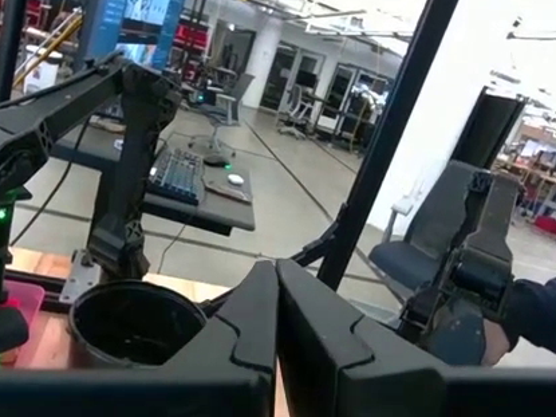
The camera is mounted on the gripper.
[INFO] the point at (x=135, y=142) camera distance (cm): 62.0
[INFO] the point at (x=304, y=306)–the point at (x=135, y=142) distance (cm): 59.2
[INFO] viewer distance to the point at (x=418, y=404) (cm): 4.1
[INFO] lens-to-point at (x=185, y=232) distance (cm): 311.1
